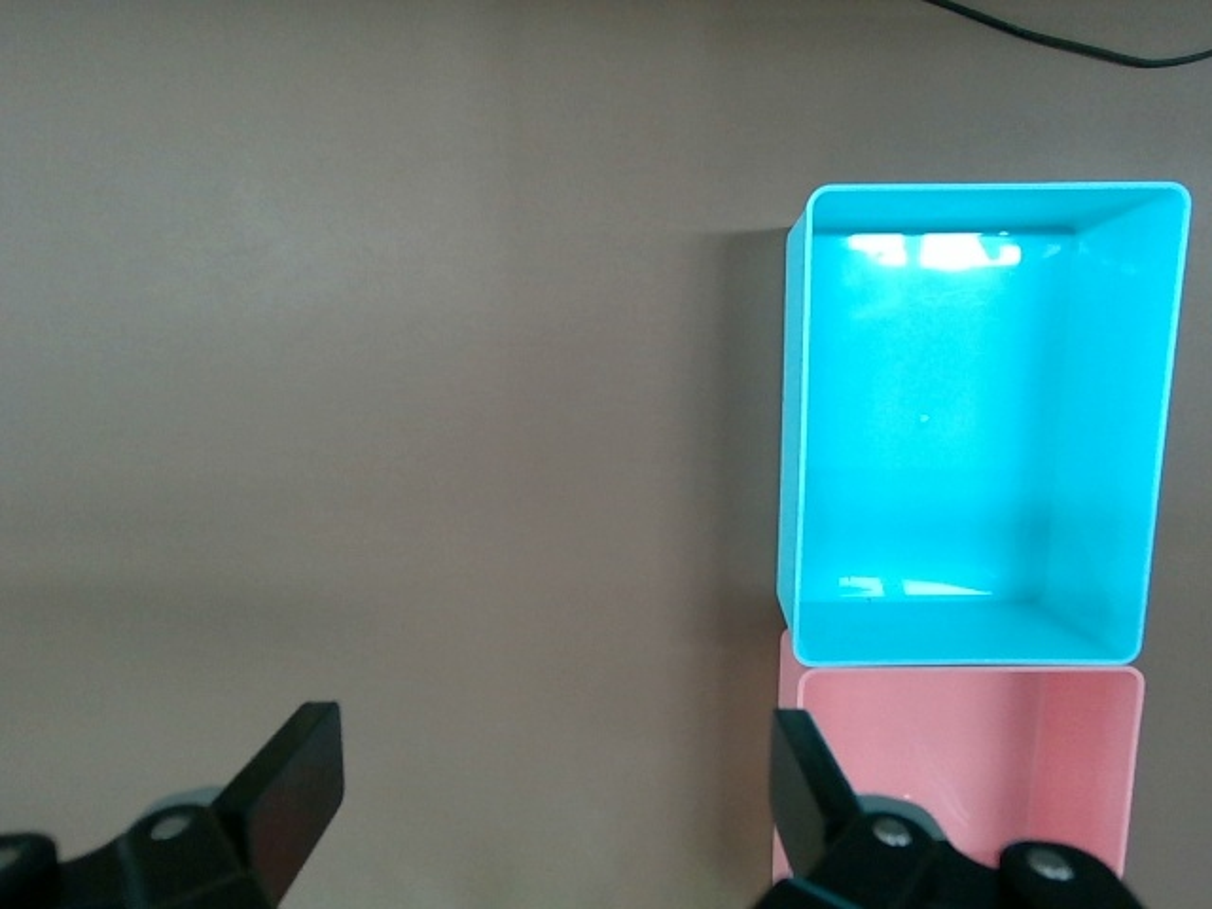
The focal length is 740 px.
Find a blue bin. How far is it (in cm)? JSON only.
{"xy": [978, 368], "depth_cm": 57.4}
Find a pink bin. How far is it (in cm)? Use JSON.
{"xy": [1012, 752], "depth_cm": 61.9}
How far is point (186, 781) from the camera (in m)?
0.636
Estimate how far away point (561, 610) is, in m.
0.606
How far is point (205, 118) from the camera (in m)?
0.553
